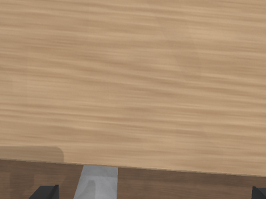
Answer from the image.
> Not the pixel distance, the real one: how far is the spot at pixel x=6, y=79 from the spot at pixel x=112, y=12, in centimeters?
7.5 cm
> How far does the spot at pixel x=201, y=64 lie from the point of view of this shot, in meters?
0.162 m
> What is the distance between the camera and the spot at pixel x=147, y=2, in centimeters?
15.2 cm
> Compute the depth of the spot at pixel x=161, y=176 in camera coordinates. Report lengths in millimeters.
973 mm
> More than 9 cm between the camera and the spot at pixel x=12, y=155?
Yes
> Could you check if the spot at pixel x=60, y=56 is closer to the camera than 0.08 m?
No
